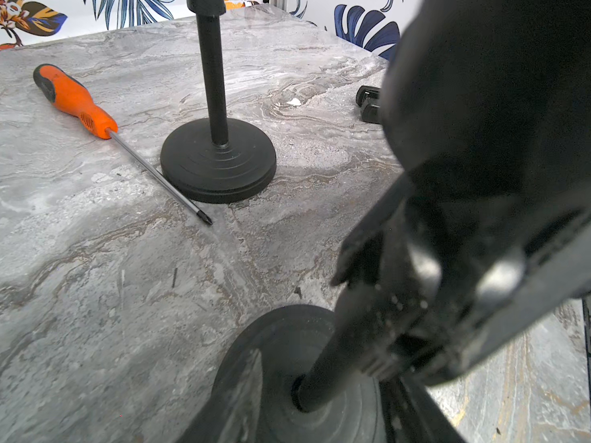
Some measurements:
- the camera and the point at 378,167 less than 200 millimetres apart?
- No
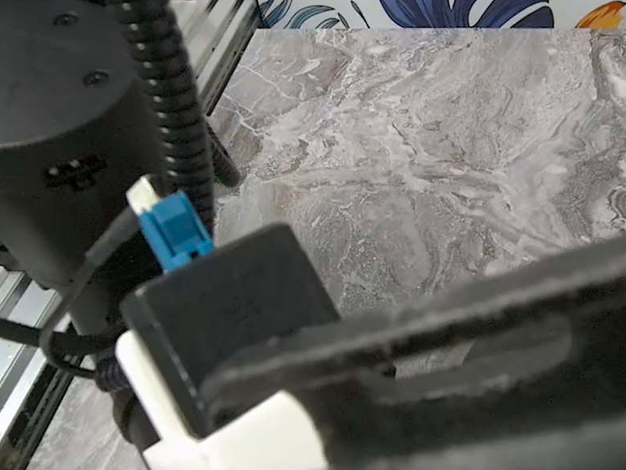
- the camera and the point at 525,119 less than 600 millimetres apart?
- Yes
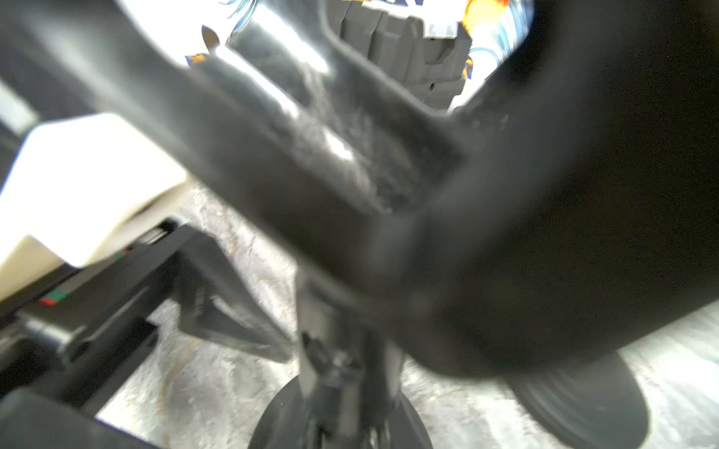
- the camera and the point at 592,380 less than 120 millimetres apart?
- No
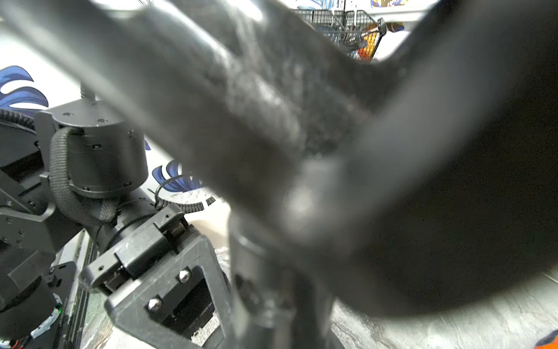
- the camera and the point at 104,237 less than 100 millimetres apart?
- No
